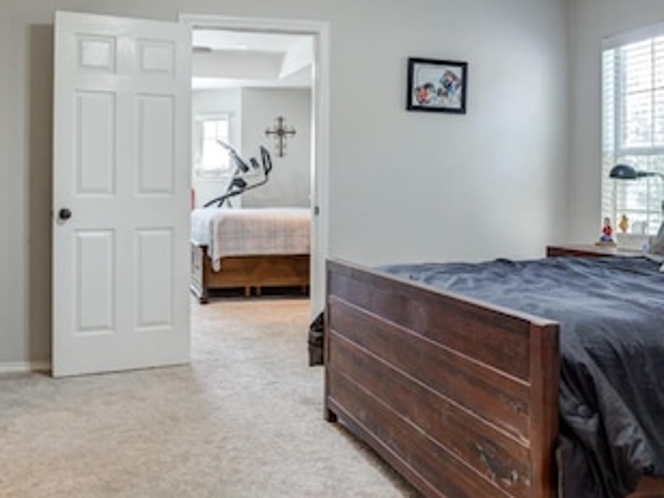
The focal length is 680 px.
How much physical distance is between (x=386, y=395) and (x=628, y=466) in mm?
974

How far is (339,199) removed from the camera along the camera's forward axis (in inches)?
174

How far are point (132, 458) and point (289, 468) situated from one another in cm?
62

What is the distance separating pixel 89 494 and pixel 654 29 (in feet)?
13.0

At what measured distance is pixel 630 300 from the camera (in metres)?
2.12

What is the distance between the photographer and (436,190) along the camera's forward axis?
15.4ft

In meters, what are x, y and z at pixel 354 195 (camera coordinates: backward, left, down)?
(-4.47, -0.13, -0.36)

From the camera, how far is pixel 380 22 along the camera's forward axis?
4436 millimetres

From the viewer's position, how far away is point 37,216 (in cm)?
375

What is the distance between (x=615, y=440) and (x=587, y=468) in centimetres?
9

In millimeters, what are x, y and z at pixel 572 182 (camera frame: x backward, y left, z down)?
(-4997, -1667, -489)

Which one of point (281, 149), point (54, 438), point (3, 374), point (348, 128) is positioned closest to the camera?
point (54, 438)

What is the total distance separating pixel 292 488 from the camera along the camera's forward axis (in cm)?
247

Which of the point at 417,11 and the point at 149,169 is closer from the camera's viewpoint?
the point at 149,169

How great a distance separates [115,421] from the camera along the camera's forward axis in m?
3.07

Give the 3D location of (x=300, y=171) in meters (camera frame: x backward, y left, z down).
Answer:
(-9.50, 0.46, -1.10)

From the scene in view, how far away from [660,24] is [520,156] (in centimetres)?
117

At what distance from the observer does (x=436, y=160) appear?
15.3 feet

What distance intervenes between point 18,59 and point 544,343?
327cm

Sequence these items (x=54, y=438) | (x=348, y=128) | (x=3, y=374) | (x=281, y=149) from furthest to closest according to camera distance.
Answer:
(x=281, y=149), (x=348, y=128), (x=3, y=374), (x=54, y=438)

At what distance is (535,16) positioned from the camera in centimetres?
482

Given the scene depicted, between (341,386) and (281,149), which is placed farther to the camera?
(281,149)

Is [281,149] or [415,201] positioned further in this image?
[281,149]
